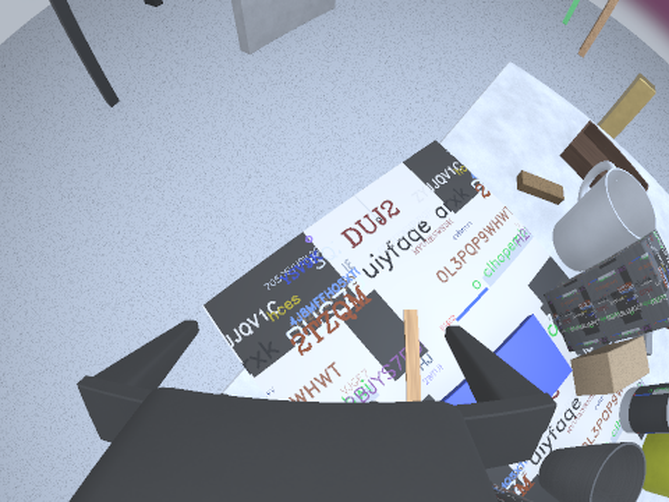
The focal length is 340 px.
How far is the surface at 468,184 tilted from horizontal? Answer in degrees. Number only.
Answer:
0
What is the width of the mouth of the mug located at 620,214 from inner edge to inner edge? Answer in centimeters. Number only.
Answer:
7.4
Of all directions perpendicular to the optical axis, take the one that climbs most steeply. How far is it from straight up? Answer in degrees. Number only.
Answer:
68
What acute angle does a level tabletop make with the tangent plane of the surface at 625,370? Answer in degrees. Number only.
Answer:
0
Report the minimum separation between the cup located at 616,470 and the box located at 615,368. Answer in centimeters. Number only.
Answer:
4.5
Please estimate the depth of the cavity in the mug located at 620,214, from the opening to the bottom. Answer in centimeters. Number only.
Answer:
9.8
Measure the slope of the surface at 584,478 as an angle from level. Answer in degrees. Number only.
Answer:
84
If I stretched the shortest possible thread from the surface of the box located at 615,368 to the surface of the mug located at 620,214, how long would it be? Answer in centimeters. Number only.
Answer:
8.4
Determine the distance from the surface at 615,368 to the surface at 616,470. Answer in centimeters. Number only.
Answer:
9.5
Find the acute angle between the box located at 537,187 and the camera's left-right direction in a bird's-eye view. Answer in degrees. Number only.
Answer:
15
